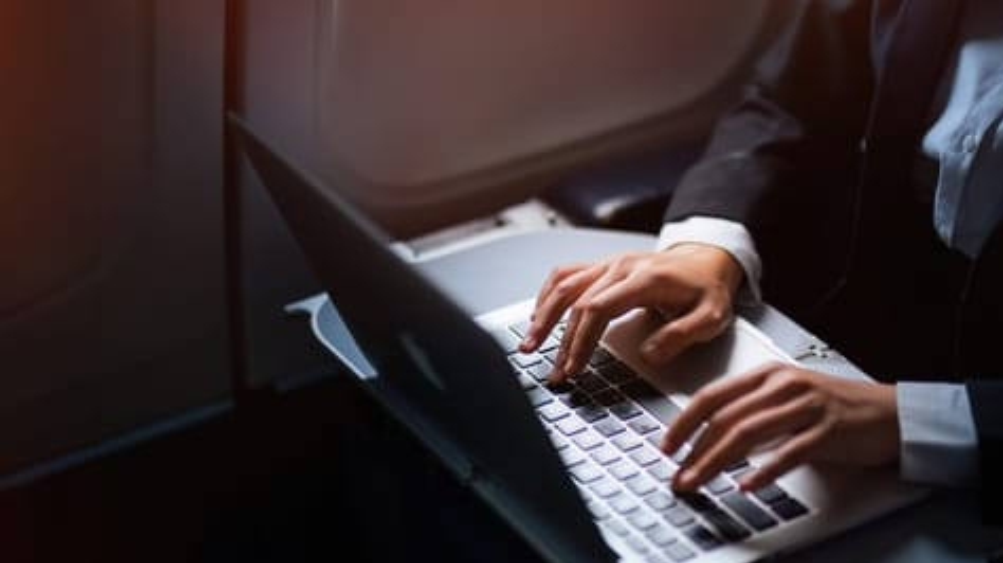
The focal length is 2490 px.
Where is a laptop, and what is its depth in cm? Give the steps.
Position in the image: (580, 420)
Endpoints: (231, 121), (803, 547)
Span in the image = sqrt((803 - 231)^2 + (547 - 121)^2) = 713 px
Real span: about 44.8 cm
Depth = focal length * real span / span in the image = 2490 * 44.8 / 713 = 156.5 cm
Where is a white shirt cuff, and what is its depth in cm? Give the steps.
Position in the image: (938, 434)
Endpoints: (921, 384), (953, 485)
Span in the image = sqrt((953 - 921)^2 + (485 - 384)^2) = 106 px
Real span: about 6.8 cm
Depth = focal length * real span / span in the image = 2490 * 6.8 / 106 = 159.7 cm
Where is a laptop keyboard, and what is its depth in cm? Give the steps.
Position in the image: (633, 462)
Endpoints: (508, 329), (739, 540)
Span in the image = sqrt((739 - 508)^2 + (540 - 329)^2) = 313 px
Real span: about 20.1 cm
Depth = focal length * real span / span in the image = 2490 * 20.1 / 313 = 159.9 cm
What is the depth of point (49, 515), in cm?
229.3
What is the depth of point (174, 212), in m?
2.17
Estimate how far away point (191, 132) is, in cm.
212.2
